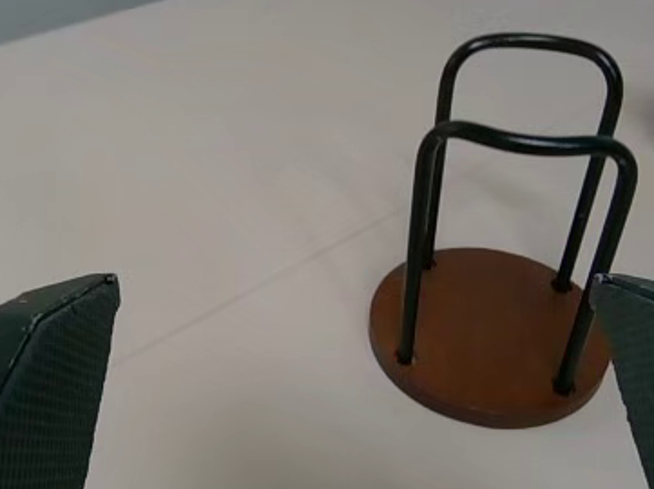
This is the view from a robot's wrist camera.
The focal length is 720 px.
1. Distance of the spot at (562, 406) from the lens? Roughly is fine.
Roughly 29 centimetres
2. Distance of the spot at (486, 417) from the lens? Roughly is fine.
Roughly 28 centimetres
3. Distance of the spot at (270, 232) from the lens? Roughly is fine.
Roughly 39 centimetres
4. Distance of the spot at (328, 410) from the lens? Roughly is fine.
Roughly 30 centimetres
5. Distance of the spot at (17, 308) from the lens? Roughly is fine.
Roughly 8 centimetres
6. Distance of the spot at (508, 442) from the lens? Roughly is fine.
Roughly 29 centimetres
